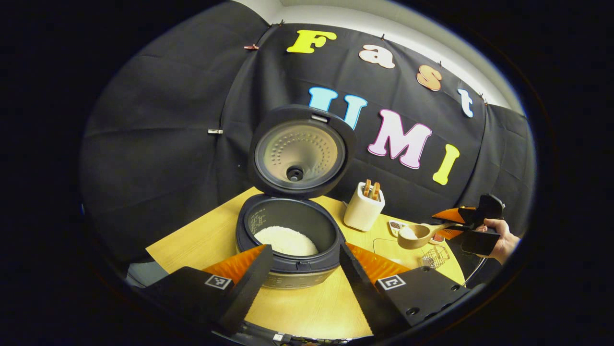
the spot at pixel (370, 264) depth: 91 mm
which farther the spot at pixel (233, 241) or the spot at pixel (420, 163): the spot at pixel (420, 163)
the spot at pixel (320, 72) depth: 711 mm
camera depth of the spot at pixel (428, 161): 724 mm
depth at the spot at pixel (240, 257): 103 mm
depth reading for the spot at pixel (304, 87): 753 mm
